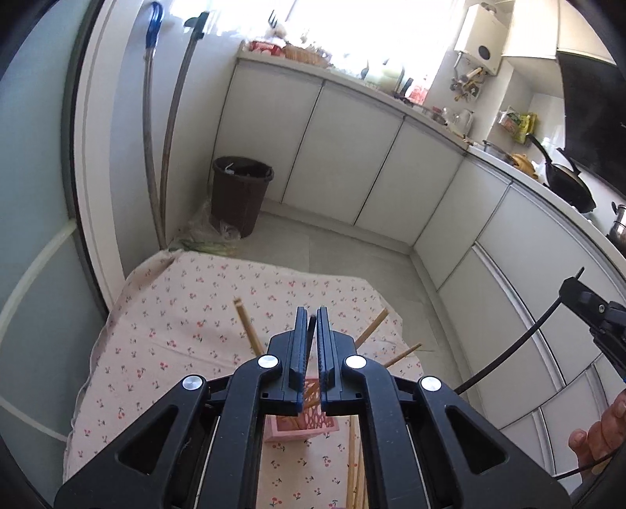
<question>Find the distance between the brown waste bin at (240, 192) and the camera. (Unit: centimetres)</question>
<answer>86.0 centimetres</answer>
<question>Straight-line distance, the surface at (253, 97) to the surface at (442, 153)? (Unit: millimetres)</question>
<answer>945 millimetres</answer>
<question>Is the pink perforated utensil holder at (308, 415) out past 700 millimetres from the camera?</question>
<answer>nope</answer>
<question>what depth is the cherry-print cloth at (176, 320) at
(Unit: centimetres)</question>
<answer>36.0 centimetres</answer>
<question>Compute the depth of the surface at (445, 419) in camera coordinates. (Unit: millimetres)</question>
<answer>48 millimetres</answer>
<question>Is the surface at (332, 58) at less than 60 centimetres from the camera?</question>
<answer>nope</answer>
